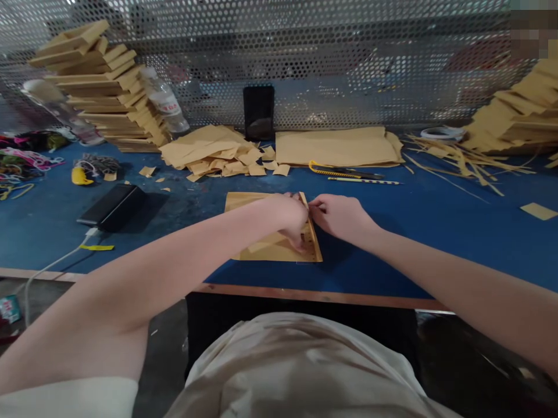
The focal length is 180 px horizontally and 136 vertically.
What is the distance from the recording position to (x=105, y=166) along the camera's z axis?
0.425m

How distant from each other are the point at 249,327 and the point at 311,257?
253mm

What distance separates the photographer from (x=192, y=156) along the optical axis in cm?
45.0

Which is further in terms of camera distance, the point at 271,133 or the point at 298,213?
the point at 271,133

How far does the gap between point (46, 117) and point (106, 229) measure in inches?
24.54

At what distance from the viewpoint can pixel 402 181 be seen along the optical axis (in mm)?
465

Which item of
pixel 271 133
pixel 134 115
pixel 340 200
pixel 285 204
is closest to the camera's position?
pixel 285 204

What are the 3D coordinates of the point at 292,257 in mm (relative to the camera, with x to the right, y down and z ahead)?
(21, 108, 315)

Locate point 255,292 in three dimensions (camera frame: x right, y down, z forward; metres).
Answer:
(-0.037, 0.170, 0.279)

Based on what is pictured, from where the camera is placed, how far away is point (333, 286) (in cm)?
29.2

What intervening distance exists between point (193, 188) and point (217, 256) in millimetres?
285

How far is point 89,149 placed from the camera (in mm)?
516

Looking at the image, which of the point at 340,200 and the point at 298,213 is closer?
the point at 298,213

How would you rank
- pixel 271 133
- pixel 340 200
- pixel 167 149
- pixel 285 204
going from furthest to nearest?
pixel 271 133, pixel 167 149, pixel 340 200, pixel 285 204

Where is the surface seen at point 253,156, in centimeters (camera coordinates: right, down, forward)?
(-6.9, -18.2, 47.8)

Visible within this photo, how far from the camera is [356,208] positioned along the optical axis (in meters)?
0.312

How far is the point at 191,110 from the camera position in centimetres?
68.6

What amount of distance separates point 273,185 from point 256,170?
0.074 meters

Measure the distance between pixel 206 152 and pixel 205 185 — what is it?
0.124 metres

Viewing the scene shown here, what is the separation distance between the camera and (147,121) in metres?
0.427

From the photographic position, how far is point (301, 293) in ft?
0.936

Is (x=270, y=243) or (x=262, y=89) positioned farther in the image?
(x=262, y=89)

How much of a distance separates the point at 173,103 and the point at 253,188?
13.83 inches
